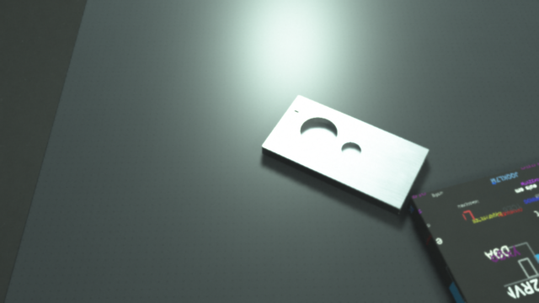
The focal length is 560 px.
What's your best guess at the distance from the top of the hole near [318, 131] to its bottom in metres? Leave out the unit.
0.01
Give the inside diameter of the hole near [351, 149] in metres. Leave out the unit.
0.03
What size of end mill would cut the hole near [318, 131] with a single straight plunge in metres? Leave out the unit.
0.05
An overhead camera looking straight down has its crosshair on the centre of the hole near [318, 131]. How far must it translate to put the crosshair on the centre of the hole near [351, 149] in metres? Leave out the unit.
0.05
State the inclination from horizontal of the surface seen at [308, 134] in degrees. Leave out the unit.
0
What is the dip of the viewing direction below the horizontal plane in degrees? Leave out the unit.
53
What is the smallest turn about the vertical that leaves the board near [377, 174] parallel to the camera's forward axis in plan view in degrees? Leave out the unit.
61
